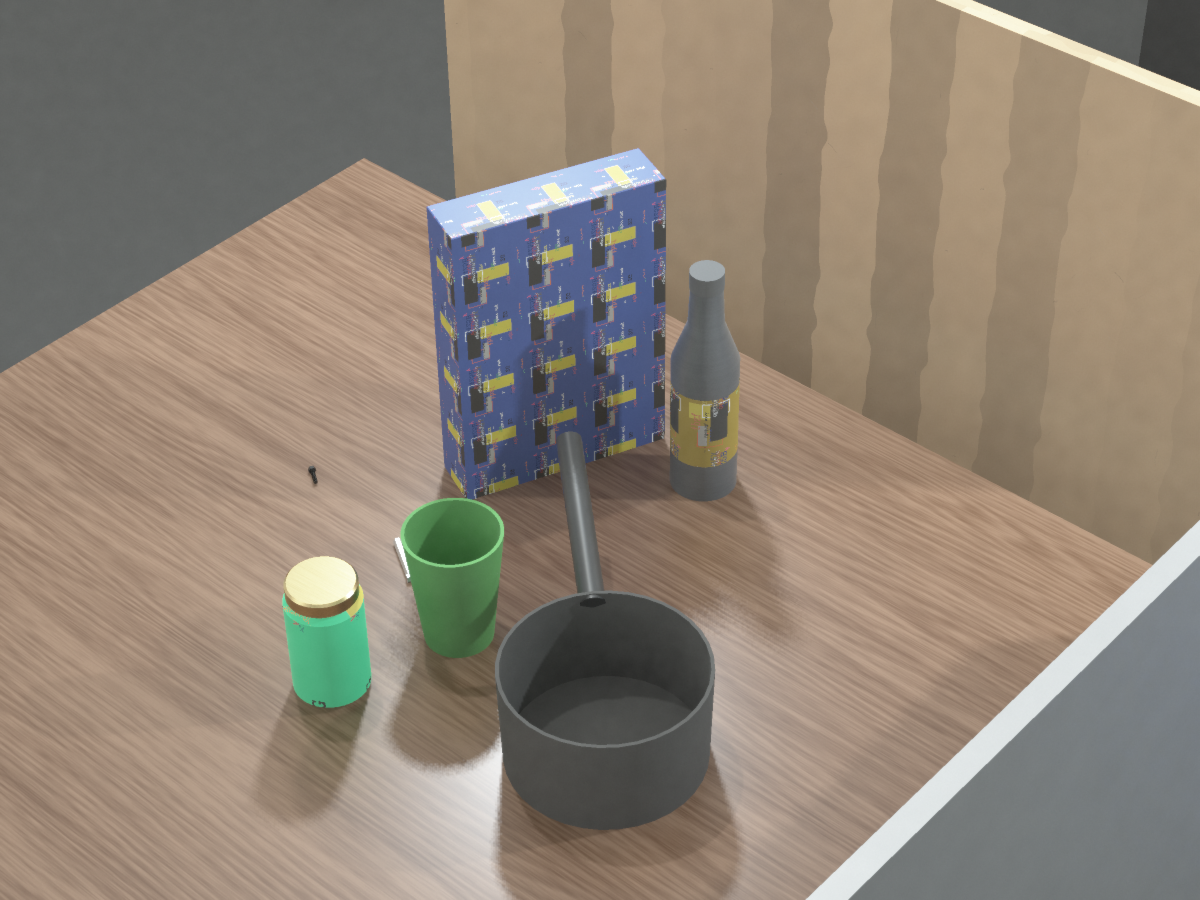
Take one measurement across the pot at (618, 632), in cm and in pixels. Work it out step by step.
Actual size ≈ 15.2 cm
Edges: (513, 626), (706, 638)
Size in the image = sqrt((706 - 513)^2 + (638 - 626)^2) = 193 px
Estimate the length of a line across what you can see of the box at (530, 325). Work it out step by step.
Actual size ≈ 20.5 cm
Edges: (435, 332), (664, 316)
Size in the image = sqrt((664 - 435)^2 + (332 - 316)^2) = 230 px
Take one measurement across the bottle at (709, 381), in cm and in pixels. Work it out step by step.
Actual size ≈ 5.9 cm
Edges: (670, 381), (739, 381)
Size in the image = 739 - 670 = 69 px
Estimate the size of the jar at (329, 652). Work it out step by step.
Actual size ≈ 12.6 cm
Edges: (317, 557), (336, 706)
Size in the image = sqrt((336 - 317)^2 + (706 - 557)^2) = 150 px
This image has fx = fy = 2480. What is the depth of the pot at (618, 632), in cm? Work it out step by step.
Depth = focal length * actual size / size in the image = 2480 * 15.2 / 193 = 195.3 cm
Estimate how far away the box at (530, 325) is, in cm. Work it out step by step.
Depth = focal length * actual size / size in the image = 2480 * 20.5 / 230 = 221.0 cm
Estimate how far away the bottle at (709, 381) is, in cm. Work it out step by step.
Depth = focal length * actual size / size in the image = 2480 * 5.9 / 69 = 212.1 cm
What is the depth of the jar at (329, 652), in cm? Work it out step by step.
Depth = focal length * actual size / size in the image = 2480 * 12.6 / 150 = 208.3 cm
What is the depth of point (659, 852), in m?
1.894
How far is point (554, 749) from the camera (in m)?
1.864
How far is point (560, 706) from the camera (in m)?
2.007
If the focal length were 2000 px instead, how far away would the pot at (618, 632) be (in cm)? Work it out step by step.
Depth = focal length * actual size / size in the image = 2000 * 15.2 / 193 = 157.5 cm
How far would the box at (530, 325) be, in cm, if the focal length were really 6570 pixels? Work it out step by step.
Depth = focal length * actual size / size in the image = 6570 * 20.5 / 230 = 585.6 cm
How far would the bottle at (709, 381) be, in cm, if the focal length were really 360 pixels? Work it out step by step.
Depth = focal length * actual size / size in the image = 360 * 5.9 / 69 = 30.8 cm
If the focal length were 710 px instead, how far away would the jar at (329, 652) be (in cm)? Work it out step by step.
Depth = focal length * actual size / size in the image = 710 * 12.6 / 150 = 59.6 cm
